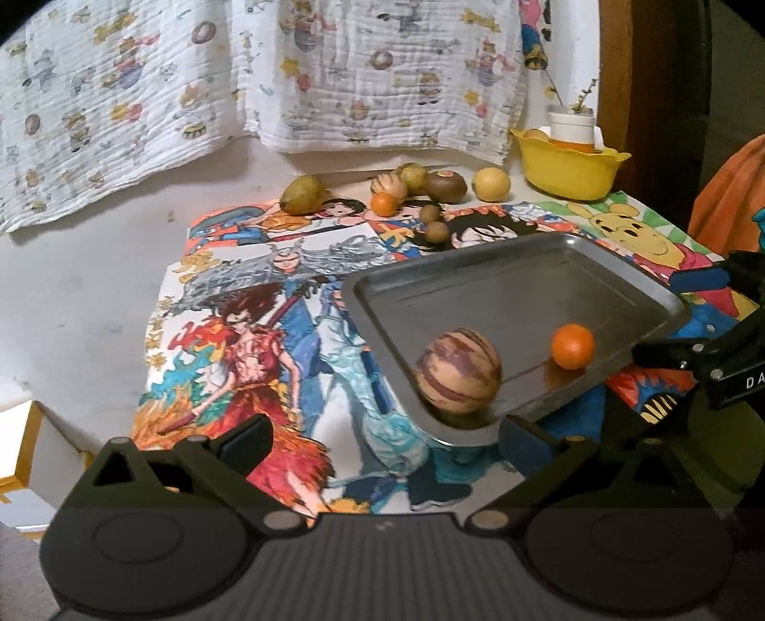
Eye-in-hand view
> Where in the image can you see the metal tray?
x=622, y=268
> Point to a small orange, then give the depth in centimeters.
x=573, y=347, 21.5 centimeters
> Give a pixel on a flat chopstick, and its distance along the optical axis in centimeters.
Not in the image.
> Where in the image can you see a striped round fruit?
x=458, y=370
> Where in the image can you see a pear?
x=302, y=194
